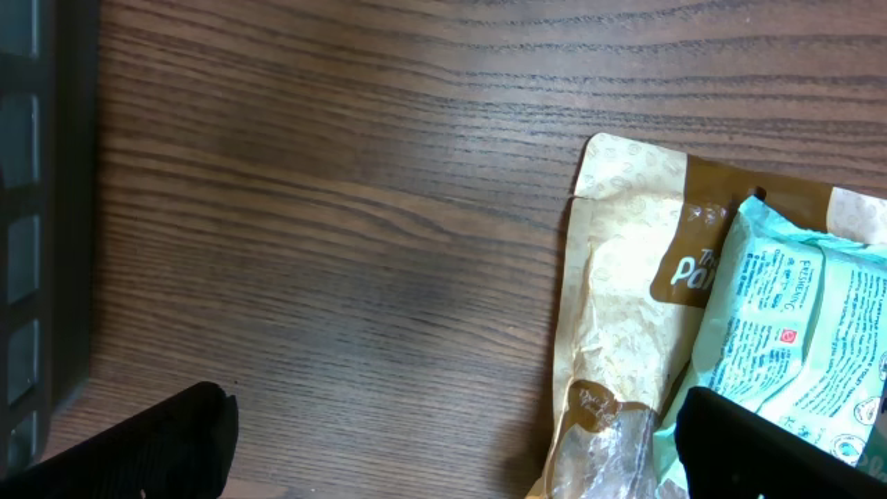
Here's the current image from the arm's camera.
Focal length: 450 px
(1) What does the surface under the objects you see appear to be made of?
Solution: Dark brown wood
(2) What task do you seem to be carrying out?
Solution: Possibly picking up packets
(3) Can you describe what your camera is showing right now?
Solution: Two black gripper fingers are over a brown wood-grain surface, with a light blue-green packet lying on a larger brown and cream package at the right and part of a dark slotted container at the left.
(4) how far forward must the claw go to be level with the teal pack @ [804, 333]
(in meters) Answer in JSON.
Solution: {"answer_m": 0.071}
